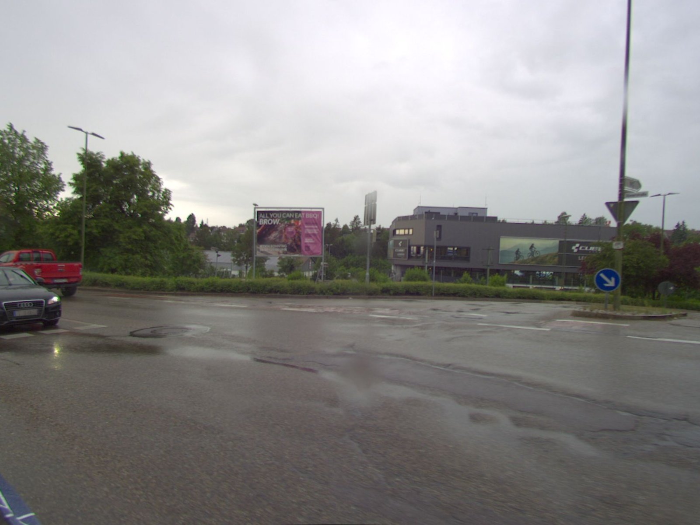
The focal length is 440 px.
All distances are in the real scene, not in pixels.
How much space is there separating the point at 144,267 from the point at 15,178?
10.5 m

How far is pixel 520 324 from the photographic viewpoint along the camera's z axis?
10.1 m

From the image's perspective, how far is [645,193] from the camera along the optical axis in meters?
12.1

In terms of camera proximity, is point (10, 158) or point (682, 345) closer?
point (682, 345)

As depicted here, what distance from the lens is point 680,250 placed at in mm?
31599

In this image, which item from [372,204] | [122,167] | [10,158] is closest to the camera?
[372,204]

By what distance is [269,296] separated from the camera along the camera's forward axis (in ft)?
61.5

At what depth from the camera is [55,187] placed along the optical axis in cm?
2749

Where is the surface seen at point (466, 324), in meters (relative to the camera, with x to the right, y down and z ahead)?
(2.66, 1.39, 10.12)

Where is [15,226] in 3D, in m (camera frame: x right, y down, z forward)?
(-21.75, -2.26, 27.70)

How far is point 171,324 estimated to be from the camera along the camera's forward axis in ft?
33.8

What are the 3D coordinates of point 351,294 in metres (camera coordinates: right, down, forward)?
(0.05, 1.34, 19.00)

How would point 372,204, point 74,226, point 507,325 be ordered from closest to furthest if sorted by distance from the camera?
point 507,325 → point 372,204 → point 74,226

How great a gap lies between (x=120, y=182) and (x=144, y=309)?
14.4m

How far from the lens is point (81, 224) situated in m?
23.9

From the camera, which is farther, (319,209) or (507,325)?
(319,209)

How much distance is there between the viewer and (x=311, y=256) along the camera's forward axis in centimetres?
1998

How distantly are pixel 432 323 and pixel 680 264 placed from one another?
29457mm

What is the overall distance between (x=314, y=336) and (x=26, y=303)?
1222 centimetres

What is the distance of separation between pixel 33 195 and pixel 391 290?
25.4 meters

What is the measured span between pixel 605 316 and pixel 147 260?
23142 mm

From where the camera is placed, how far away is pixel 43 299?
9.38 meters

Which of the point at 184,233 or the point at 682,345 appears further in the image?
the point at 184,233
